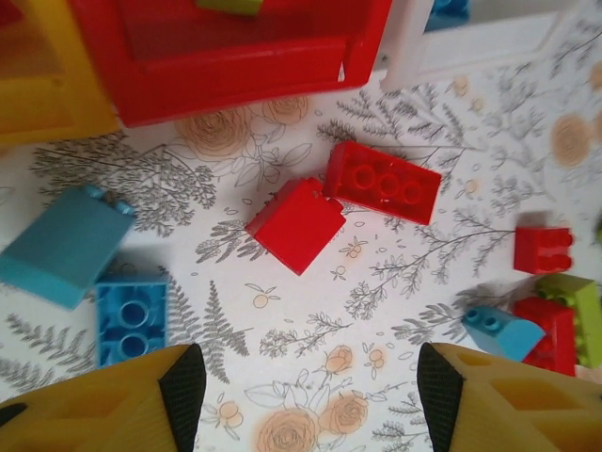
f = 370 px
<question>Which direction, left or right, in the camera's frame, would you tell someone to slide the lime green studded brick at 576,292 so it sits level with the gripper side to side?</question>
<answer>Left.</answer>
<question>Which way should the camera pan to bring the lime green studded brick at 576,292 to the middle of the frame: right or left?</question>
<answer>Right.</answer>
